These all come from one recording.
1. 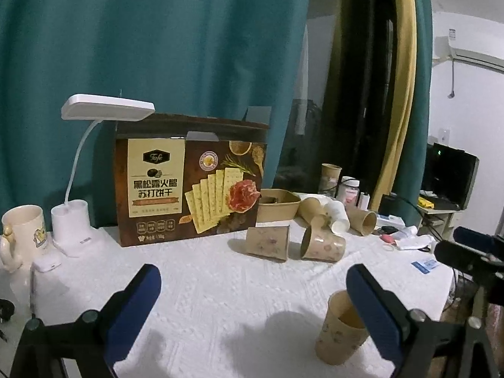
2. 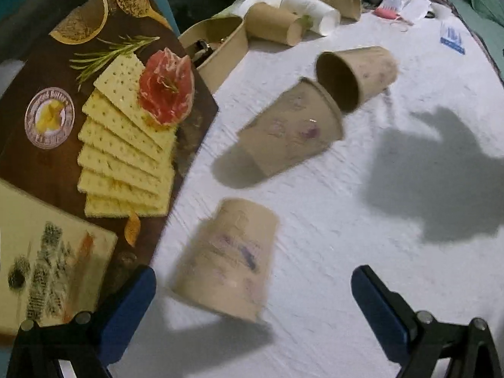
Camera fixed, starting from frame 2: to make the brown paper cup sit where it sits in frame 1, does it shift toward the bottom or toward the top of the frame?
Toward the bottom.

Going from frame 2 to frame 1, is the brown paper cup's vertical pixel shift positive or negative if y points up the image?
Negative.

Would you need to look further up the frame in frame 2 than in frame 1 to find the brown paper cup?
Yes.

